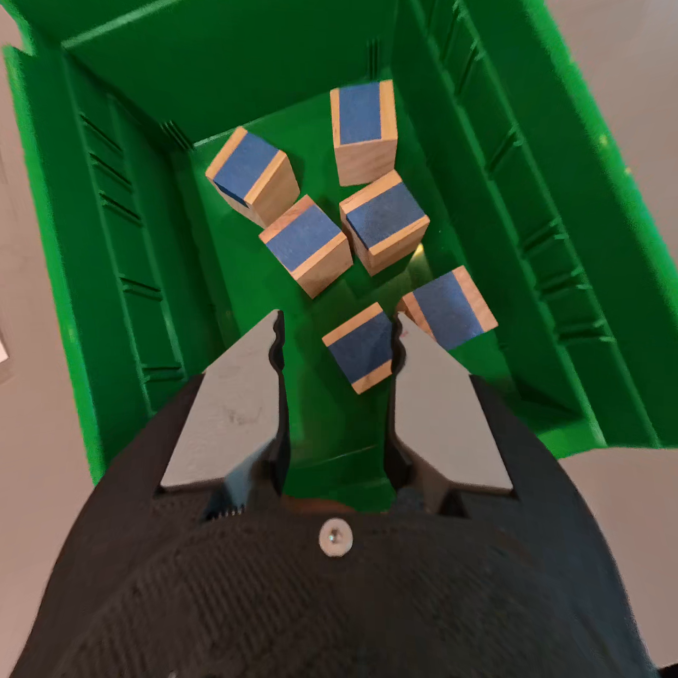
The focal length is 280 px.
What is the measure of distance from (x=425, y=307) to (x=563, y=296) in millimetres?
62

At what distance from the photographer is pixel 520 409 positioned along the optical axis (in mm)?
173

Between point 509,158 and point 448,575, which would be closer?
point 448,575

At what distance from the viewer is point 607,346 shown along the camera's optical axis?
118 mm

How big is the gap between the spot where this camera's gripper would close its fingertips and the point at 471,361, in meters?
0.102

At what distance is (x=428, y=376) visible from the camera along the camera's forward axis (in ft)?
0.298

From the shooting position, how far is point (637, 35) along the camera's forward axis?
20.3cm

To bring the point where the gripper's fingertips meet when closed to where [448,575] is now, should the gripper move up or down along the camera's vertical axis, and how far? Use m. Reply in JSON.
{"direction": "down", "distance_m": 0.052}

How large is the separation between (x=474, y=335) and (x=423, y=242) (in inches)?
3.23

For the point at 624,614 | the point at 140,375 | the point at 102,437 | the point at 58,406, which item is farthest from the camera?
the point at 58,406

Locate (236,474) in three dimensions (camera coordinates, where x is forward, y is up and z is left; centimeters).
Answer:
(6.4, -3.0, 2.3)

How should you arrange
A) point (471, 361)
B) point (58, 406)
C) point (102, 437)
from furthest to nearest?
point (58, 406) → point (471, 361) → point (102, 437)

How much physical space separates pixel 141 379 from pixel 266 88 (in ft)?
0.698

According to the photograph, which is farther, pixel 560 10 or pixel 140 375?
pixel 560 10

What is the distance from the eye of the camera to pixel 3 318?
23.1 centimetres

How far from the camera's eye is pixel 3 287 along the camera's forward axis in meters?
0.234

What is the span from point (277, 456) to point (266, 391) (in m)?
0.021

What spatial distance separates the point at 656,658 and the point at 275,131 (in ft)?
1.404

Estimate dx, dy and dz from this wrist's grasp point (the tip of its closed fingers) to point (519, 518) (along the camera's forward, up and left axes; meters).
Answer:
(-0.097, -0.050, -0.036)

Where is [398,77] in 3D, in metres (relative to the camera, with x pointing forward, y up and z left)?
(0.207, 0.190, -0.043)

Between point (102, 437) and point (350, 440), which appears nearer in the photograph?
point (102, 437)

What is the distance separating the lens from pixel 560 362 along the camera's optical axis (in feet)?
0.470

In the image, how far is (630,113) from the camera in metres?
0.199

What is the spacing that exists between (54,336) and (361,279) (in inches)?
9.70

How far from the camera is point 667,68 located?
0.199m

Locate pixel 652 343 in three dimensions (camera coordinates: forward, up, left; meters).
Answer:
(0.102, -0.002, -0.112)

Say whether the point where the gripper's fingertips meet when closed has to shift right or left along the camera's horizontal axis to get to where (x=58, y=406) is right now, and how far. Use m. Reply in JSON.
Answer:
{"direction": "left", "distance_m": 0.217}
